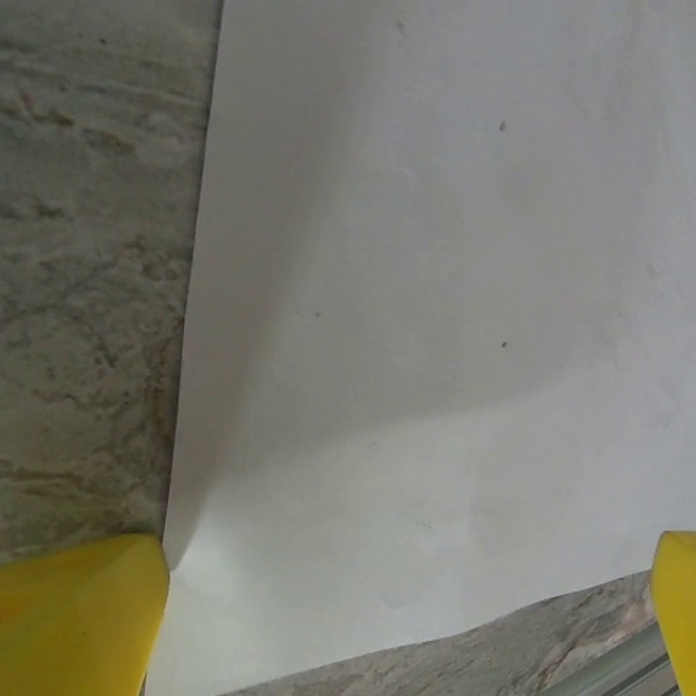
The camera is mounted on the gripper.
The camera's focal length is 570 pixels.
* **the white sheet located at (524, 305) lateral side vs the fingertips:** Right.
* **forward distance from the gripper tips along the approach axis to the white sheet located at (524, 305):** 37 millimetres.
